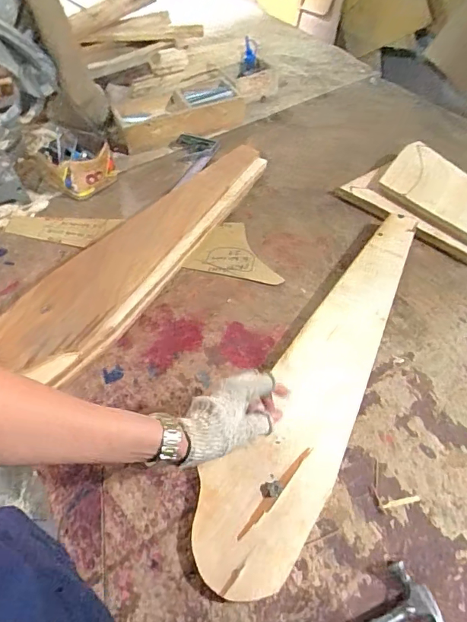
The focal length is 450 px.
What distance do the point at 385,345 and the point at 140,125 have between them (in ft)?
2.321

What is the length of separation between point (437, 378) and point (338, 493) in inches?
8.71

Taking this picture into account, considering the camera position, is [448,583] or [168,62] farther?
[168,62]

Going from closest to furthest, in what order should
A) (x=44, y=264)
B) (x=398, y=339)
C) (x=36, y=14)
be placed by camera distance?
(x=398, y=339) → (x=44, y=264) → (x=36, y=14)

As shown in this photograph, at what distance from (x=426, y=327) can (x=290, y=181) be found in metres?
0.422

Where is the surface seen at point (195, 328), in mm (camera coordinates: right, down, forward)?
(-60, 28, 715)

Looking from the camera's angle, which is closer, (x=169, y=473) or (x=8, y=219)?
(x=169, y=473)

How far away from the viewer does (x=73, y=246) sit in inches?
33.37

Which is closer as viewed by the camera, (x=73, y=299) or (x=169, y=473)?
(x=169, y=473)

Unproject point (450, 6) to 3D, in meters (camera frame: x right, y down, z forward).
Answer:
(0.657, -0.922, 1.362)

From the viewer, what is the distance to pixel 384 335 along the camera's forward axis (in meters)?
0.680

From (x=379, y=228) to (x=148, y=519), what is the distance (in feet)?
1.915

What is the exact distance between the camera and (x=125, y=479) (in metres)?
0.572

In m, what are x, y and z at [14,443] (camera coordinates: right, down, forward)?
(-0.188, 0.114, 0.385)

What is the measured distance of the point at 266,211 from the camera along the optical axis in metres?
0.876

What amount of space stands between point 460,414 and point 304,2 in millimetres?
1718

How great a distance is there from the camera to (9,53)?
888 millimetres

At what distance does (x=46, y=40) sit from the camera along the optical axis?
37.32 inches

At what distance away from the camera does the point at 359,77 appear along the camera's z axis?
114.7cm

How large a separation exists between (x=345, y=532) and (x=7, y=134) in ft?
3.369

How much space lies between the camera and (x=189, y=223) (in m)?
0.792

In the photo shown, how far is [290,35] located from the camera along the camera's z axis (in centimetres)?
129.3

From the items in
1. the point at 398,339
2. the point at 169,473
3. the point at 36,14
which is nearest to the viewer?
the point at 169,473
